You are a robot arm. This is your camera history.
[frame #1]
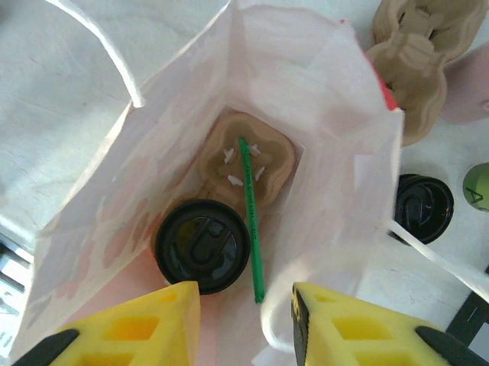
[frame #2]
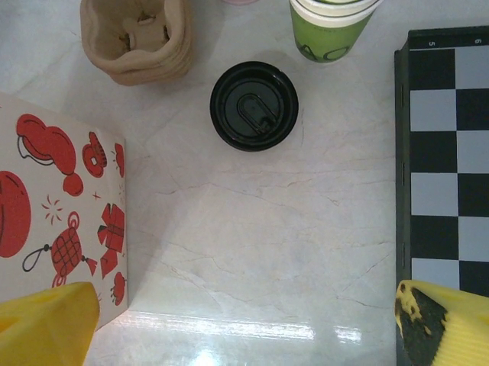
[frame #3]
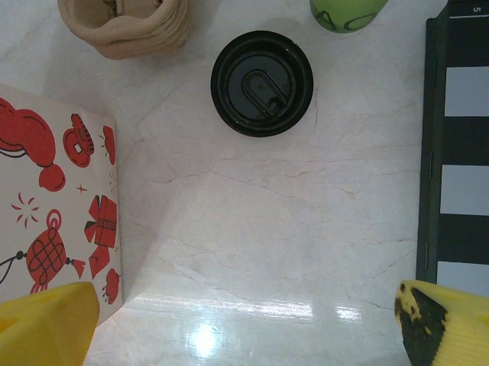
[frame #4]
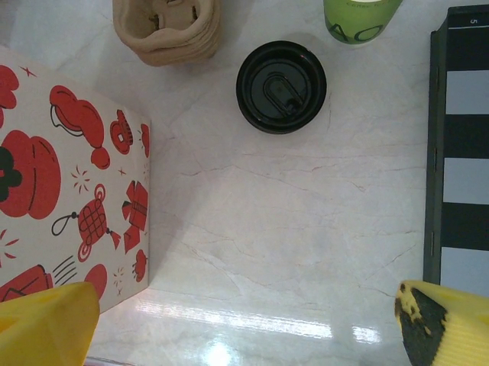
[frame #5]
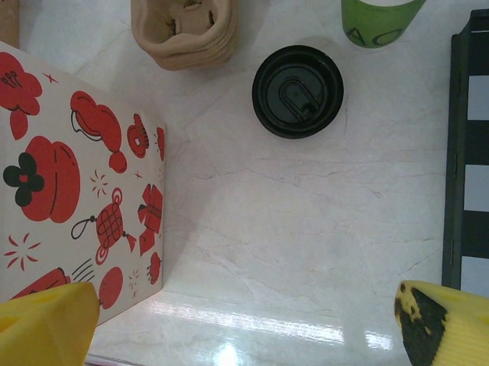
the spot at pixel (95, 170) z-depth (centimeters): 23.6
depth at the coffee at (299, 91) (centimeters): 31.5
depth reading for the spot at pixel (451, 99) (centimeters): 29.6
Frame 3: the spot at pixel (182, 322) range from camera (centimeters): 32.3
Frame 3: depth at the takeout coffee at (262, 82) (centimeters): 28.0
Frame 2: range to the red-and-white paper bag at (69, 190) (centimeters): 25.1
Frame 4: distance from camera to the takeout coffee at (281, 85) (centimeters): 31.7
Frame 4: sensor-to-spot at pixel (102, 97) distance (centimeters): 28.6
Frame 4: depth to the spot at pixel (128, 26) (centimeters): 30.4
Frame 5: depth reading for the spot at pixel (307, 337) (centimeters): 32.0
